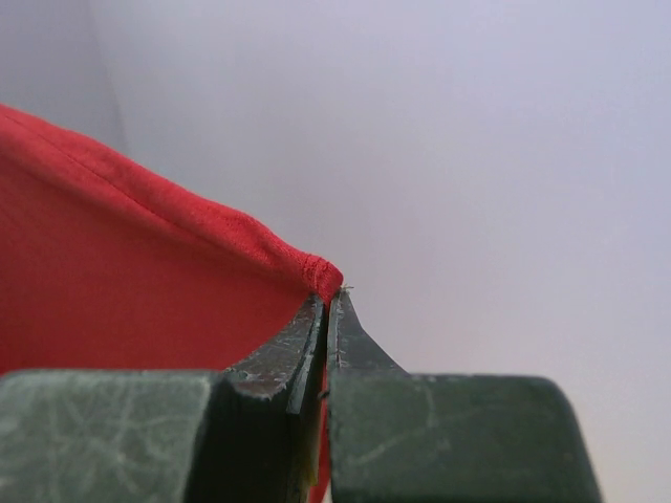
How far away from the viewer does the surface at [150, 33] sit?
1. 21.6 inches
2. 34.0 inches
1. 21.6 inches
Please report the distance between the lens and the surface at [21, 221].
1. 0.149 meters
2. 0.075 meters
1. 0.149 meters
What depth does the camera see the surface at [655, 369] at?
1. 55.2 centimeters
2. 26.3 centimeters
2. 26.3 centimeters
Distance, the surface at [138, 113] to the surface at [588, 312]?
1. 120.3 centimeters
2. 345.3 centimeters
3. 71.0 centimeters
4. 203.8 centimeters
3. 71.0 centimeters
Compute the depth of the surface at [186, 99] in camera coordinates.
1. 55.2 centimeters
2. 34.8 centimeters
1. 55.2 centimeters
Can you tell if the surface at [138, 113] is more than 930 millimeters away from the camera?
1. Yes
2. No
2. No
